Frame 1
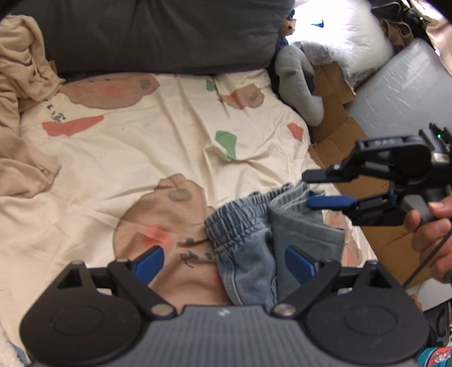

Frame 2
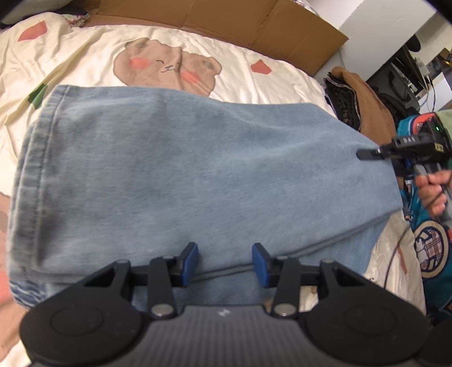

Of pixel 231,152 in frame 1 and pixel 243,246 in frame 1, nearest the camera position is pixel 243,246 in frame 1.
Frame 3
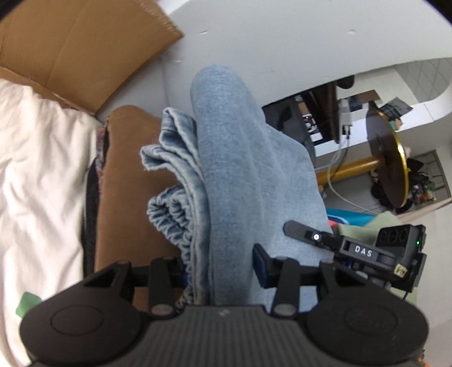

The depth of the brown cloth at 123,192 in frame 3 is 16.5 cm.
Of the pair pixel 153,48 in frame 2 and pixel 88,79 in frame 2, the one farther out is pixel 153,48 in frame 2.
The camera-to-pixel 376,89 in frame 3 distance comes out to 202.5 cm.
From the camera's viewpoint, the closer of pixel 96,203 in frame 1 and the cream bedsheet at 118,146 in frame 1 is pixel 96,203 in frame 1.
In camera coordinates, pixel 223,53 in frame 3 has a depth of 25.4 cm.
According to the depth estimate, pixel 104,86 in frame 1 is 27.6 cm from the camera.
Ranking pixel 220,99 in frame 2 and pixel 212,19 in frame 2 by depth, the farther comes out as pixel 212,19 in frame 2.
